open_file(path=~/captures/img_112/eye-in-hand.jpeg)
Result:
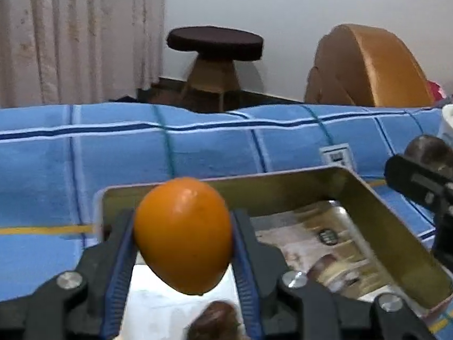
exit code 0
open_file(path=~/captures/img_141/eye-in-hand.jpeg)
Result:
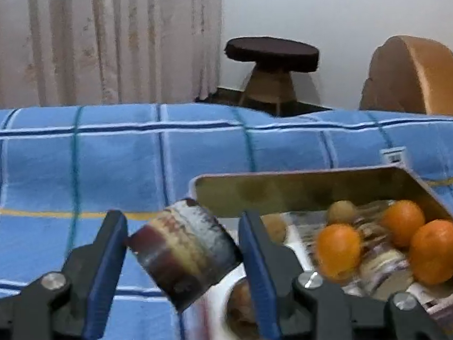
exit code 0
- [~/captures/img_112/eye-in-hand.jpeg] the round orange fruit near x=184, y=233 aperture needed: 1.2 in
